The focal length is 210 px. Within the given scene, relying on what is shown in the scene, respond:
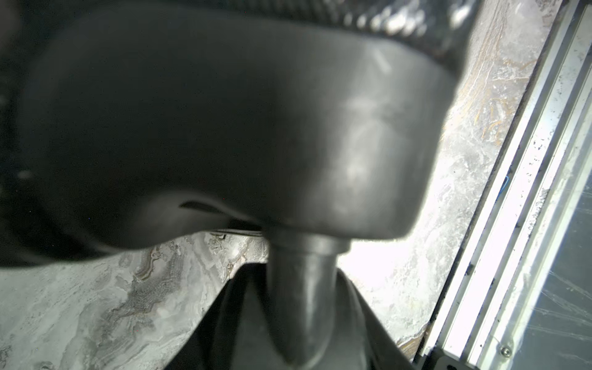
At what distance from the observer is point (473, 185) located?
0.244m

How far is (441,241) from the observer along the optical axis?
9.62 inches

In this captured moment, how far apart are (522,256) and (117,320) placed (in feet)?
1.619

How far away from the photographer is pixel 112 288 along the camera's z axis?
10.18 inches

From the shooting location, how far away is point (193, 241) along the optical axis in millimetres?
254

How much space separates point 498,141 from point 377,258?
0.193m

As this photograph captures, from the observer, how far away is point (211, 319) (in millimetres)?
72

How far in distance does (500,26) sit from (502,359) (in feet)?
1.198

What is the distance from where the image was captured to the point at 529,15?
0.243 m

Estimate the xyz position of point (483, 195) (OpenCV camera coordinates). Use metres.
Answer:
(0.226, 0.018, 0.245)

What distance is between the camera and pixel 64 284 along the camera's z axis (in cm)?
26.1

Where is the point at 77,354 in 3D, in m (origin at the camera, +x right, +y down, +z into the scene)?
(-0.271, 0.206, 0.259)

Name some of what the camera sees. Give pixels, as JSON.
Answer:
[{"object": "blurred wheel housing", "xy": [224, 128]}]

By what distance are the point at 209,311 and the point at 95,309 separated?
30.5 centimetres

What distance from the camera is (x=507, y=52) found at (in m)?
0.243
